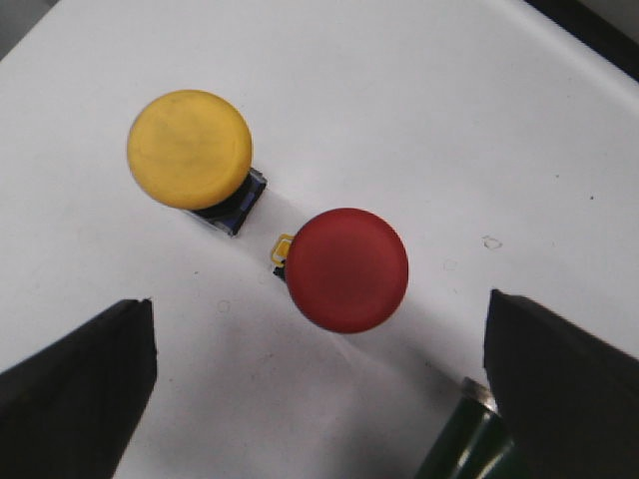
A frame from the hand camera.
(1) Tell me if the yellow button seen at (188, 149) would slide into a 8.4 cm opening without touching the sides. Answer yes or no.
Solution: Yes
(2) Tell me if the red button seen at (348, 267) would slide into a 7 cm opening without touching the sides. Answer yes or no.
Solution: Yes
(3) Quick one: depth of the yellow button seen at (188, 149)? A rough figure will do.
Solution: About 15 cm
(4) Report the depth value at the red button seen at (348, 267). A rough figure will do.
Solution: About 15 cm
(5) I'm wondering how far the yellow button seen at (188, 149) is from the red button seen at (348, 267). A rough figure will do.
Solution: About 6 cm
